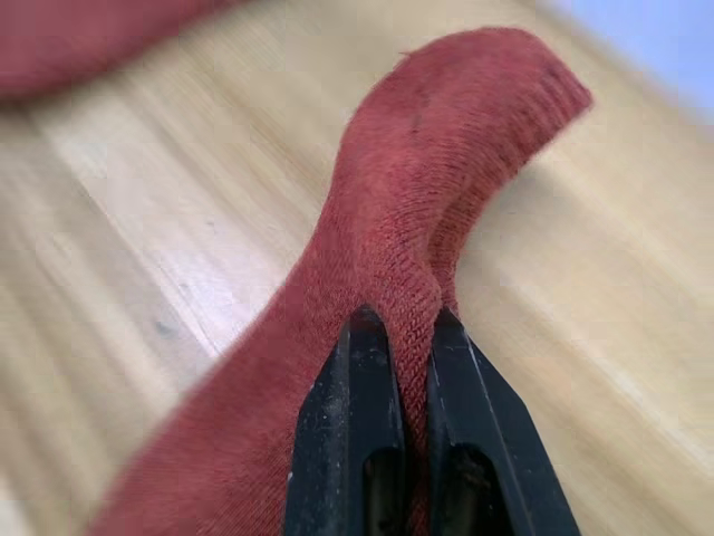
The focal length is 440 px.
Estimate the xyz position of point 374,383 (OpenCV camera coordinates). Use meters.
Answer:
(0.003, 0.018, 0.067)

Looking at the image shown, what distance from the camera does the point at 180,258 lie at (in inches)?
5.98

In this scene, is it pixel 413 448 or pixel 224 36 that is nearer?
pixel 413 448

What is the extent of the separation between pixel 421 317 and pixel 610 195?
11.8 cm

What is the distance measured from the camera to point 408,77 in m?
0.109

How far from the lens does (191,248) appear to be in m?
0.153

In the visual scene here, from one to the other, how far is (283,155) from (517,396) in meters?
0.129

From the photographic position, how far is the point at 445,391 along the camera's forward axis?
65mm

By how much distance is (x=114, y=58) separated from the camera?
182 millimetres

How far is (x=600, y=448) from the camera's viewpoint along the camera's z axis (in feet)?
0.403

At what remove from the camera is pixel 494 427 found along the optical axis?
6.2 cm

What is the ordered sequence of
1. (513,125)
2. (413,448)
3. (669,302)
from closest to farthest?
(413,448) < (513,125) < (669,302)

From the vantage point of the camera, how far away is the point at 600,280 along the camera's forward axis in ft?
0.470

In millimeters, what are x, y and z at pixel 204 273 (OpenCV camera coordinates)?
(-53, 2, 150)

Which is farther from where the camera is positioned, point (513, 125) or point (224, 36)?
point (224, 36)

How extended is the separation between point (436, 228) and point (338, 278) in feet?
0.085

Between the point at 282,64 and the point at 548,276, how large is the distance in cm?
13.5

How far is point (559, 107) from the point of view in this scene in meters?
0.104

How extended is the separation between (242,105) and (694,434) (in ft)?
0.625

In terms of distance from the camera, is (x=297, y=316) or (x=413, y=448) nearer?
(x=413, y=448)

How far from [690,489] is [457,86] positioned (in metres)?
0.126

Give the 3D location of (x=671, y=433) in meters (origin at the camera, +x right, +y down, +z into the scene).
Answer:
(0.092, 0.049, 0.125)

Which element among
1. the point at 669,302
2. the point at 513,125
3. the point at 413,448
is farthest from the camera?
the point at 669,302
